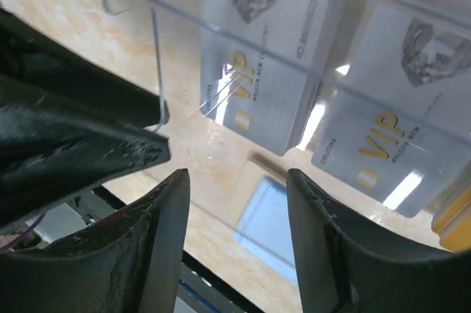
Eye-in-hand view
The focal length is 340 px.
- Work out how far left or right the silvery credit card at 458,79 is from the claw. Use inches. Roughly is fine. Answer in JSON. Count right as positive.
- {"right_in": 3}
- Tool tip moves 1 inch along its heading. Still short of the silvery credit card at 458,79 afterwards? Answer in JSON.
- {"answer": false}
